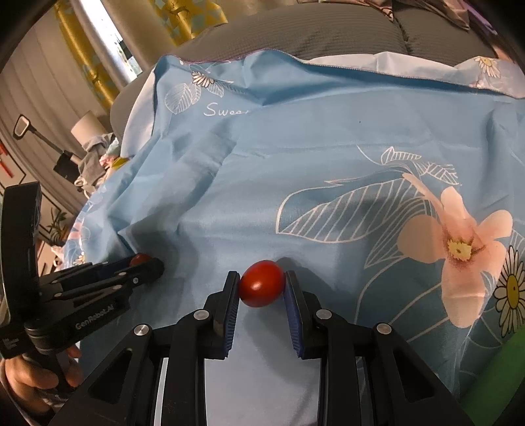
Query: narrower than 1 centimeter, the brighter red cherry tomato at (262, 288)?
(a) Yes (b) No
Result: b
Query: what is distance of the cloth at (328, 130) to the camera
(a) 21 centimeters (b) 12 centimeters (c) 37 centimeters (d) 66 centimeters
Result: a
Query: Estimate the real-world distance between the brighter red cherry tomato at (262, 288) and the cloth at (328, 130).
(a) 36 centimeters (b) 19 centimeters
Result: b
